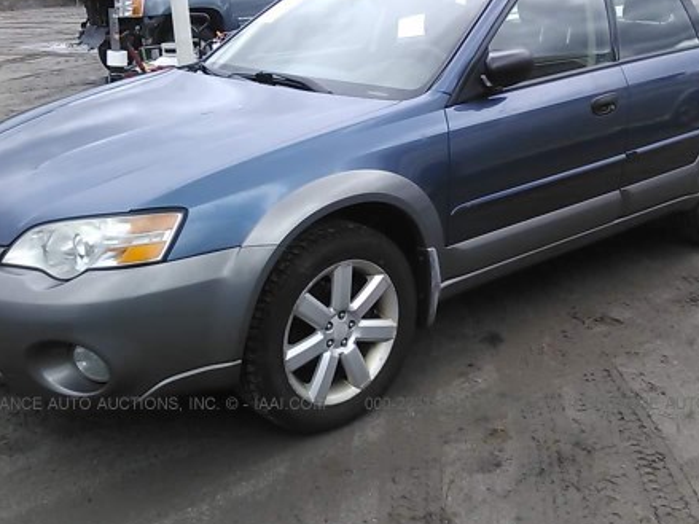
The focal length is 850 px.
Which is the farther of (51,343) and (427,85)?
(427,85)

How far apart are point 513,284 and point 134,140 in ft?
7.33

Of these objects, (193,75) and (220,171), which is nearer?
(220,171)

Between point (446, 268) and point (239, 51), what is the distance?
5.36 ft

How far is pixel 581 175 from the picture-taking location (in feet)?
12.6

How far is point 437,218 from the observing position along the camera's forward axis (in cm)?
329

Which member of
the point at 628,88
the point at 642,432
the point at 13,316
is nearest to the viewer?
the point at 13,316

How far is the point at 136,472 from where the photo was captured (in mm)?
2930

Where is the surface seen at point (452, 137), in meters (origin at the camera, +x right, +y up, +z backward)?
(0.40, 0.48, -3.29)

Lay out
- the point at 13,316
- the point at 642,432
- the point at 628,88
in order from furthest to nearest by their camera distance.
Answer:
the point at 628,88
the point at 642,432
the point at 13,316

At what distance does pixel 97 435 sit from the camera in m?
3.14

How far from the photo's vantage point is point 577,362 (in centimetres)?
367

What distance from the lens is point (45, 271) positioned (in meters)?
2.62

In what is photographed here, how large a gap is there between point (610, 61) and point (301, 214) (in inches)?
78.8

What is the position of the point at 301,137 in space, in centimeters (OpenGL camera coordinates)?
(-17, 44, -298)

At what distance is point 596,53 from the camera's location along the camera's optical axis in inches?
156

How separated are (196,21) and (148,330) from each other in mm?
8389

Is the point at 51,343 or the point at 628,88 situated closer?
the point at 51,343

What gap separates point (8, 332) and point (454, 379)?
1.75 m

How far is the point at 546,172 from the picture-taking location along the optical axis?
12.0ft

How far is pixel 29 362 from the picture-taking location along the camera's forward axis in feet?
8.77

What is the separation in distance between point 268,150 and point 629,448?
1639 mm

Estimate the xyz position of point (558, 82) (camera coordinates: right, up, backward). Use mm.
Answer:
(925, 798, -3741)
